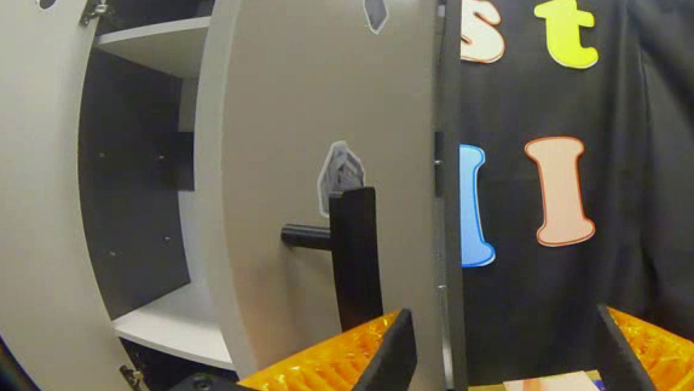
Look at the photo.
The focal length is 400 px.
**Question:** Distance from camera: which is greater, the point at (x=616, y=351) or the point at (x=544, y=379)?
**Answer:** point at (x=544, y=379)

**Question:** Please compare the point at (x=646, y=109) and the point at (x=223, y=360) and say which is nearer to the camera.
**Answer:** point at (x=223, y=360)

**Question:** Quick check: how far is the point at (x=544, y=379) from the point at (x=566, y=87)? Measure in metres.
**Answer:** 0.847

**Question:** please estimate depth for the point at (x=527, y=56)
Measure in metres.
**Answer:** 0.874

